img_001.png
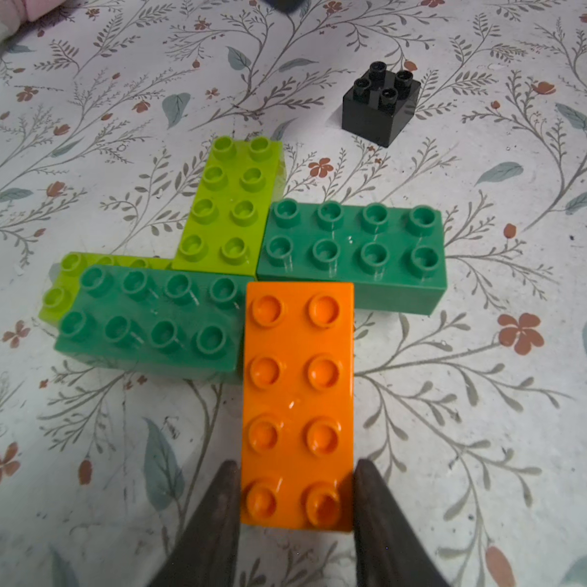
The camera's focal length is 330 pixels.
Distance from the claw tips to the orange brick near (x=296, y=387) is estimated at 1.1 inches.
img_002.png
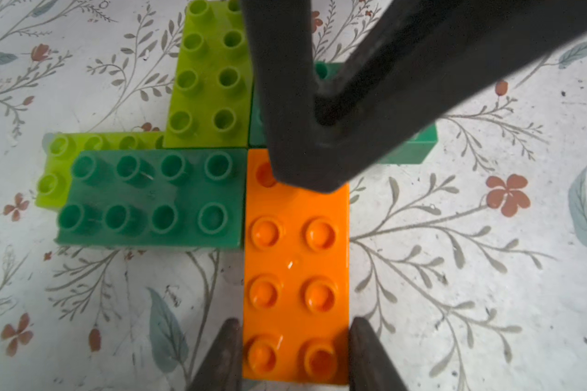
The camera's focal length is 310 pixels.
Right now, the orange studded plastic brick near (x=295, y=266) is 1.0 inches from the gripper tips.
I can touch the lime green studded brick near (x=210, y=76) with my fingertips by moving 1.2 inches to the left, 2.5 inches up and 1.9 inches forward.
